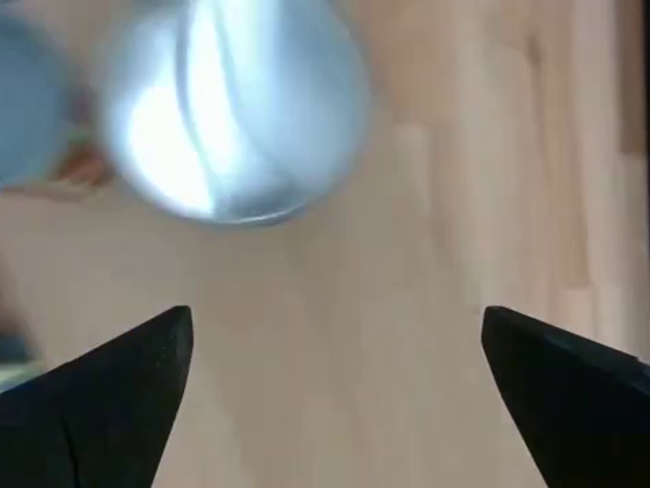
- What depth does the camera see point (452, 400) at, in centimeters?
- 23.9 centimeters
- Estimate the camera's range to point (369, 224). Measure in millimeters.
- 224 millimeters
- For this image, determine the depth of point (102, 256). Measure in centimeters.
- 20.4 centimeters
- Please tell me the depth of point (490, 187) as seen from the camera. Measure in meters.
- 0.271 meters
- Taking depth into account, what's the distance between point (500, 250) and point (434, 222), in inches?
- 1.8 inches
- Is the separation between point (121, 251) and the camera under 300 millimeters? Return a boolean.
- true
